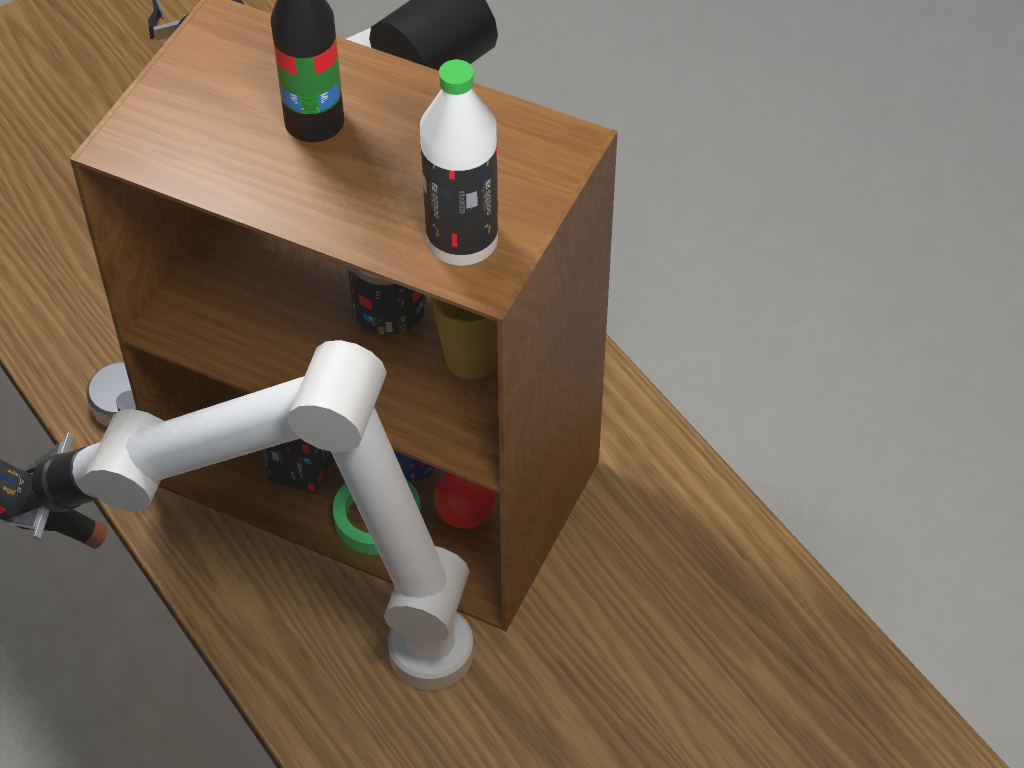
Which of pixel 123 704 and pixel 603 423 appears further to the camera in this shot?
pixel 123 704

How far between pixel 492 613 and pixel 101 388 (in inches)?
22.68

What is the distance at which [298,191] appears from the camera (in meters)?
1.932

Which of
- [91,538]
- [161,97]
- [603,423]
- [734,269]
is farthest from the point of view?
[734,269]

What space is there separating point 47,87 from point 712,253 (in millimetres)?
1387

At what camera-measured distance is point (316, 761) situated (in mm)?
2210

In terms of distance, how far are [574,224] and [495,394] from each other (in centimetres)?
26.8

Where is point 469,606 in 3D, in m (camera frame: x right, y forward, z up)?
(-0.050, 2.321, -0.260)

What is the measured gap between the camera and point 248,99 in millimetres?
2006

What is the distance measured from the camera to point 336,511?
2371 mm

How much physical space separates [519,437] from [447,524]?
0.370 metres

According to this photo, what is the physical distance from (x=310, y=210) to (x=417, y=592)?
453 millimetres

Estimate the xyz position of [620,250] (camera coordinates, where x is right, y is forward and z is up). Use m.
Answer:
(0.204, 3.740, 0.251)

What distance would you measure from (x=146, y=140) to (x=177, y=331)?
0.290m

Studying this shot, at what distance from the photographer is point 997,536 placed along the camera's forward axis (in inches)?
132.37

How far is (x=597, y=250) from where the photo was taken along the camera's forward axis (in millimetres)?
2073

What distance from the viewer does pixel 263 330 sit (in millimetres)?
2198

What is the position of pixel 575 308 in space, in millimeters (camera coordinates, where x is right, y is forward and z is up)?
(66, 2073, 79)

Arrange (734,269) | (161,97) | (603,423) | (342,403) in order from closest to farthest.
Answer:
1. (342,403)
2. (161,97)
3. (603,423)
4. (734,269)

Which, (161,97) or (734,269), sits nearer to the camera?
(161,97)

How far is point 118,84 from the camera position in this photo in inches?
111.68

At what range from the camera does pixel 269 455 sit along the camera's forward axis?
2.376 m

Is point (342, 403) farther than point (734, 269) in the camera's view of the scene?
No
